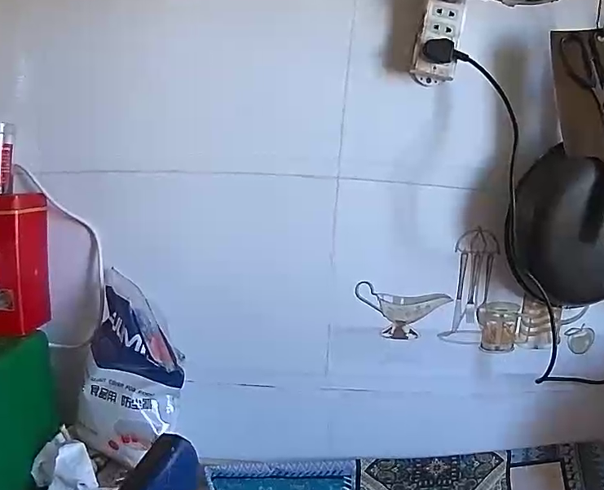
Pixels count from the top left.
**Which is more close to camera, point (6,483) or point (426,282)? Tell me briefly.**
Point (6,483) is the nearer one.

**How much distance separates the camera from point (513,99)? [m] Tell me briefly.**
Maybe 0.622 m.

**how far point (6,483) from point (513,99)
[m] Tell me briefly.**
Straight line: 0.830 m.

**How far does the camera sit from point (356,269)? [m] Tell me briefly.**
Close to 0.667 m.

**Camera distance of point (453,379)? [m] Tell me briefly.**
I'd estimate 0.682 m.

